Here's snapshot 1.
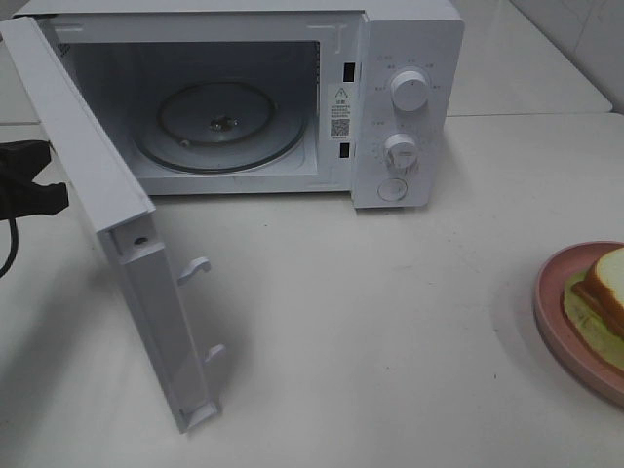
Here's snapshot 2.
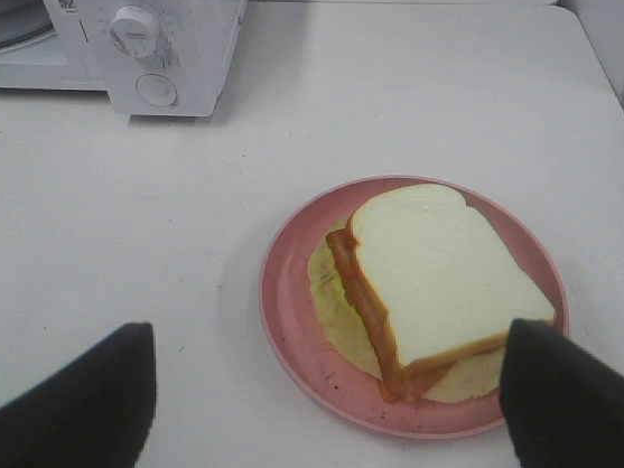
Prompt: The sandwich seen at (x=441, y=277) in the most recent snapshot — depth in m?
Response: 0.363

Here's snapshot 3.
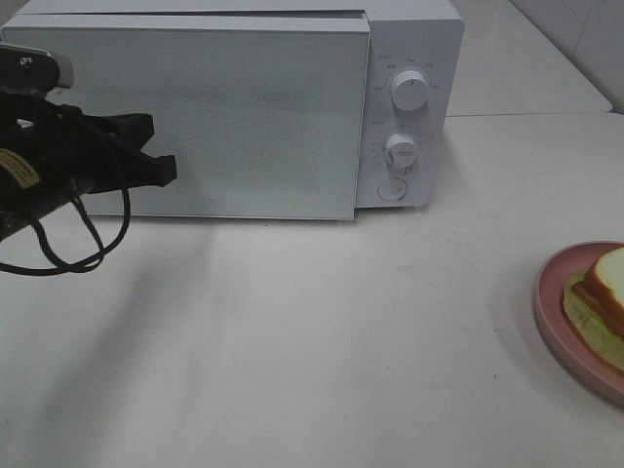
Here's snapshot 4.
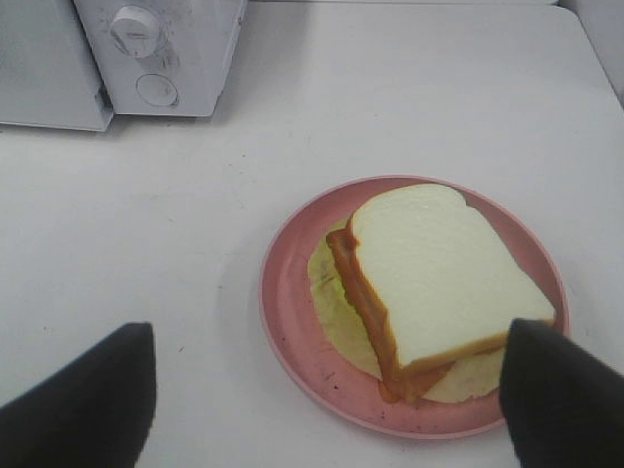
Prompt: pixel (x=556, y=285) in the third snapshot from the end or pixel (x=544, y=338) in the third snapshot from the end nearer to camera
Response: pixel (x=544, y=338) in the third snapshot from the end

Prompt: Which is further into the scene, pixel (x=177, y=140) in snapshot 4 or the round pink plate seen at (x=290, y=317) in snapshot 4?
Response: pixel (x=177, y=140) in snapshot 4

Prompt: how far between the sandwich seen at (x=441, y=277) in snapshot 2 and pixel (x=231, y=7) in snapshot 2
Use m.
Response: 0.379

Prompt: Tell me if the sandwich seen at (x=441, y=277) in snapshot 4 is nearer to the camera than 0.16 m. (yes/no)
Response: no

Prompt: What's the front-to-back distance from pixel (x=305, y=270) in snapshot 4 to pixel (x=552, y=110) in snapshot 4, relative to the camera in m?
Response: 0.129

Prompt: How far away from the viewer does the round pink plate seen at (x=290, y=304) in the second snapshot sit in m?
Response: 0.404

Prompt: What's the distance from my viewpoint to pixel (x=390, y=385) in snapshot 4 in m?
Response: 0.350

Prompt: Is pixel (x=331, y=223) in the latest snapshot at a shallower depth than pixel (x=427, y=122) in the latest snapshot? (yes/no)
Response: yes

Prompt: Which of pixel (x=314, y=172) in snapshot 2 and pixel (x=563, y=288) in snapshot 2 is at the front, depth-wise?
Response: pixel (x=563, y=288) in snapshot 2

